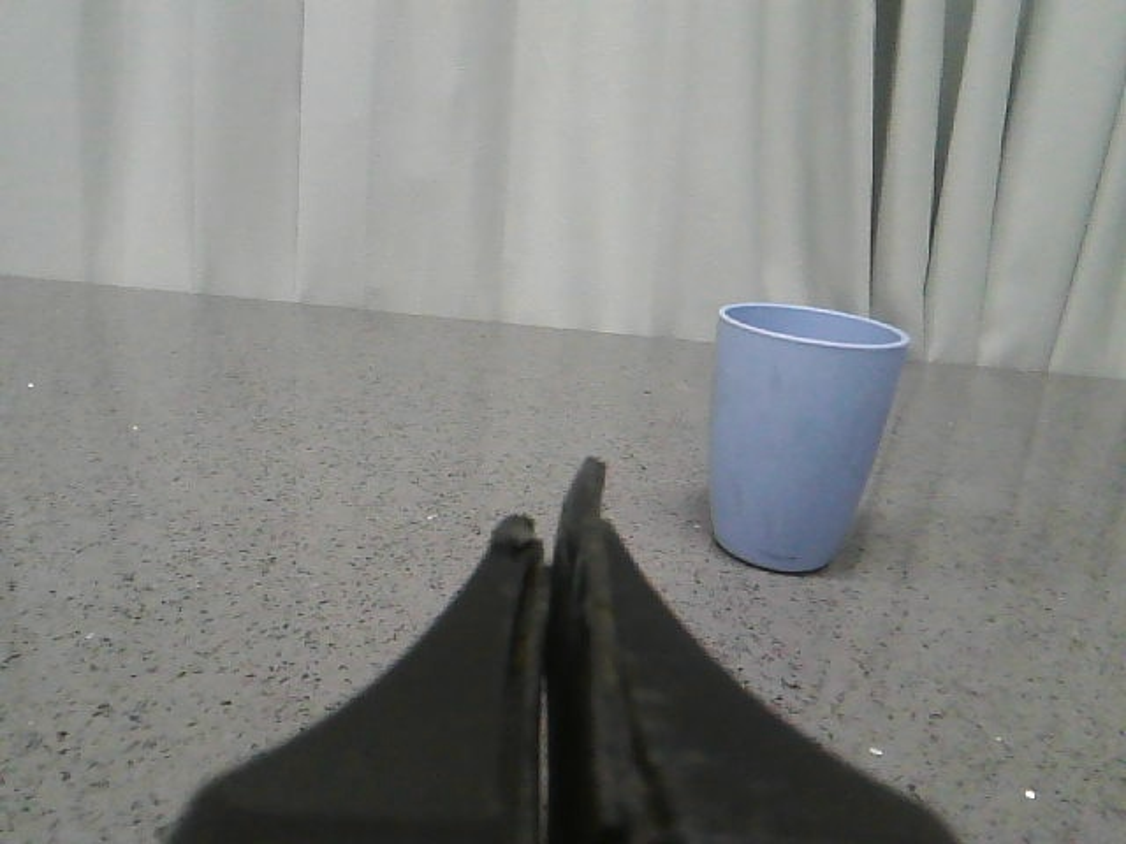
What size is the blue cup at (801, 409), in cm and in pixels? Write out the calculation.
Actual size ≈ 12.1 cm
Endpoints: (777, 570), (817, 310)
Apparent size = √((817 − 777)² + (570 − 310)²) = 263 px
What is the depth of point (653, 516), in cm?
42.0
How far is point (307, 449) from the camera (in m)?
0.457
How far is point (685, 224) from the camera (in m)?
0.770
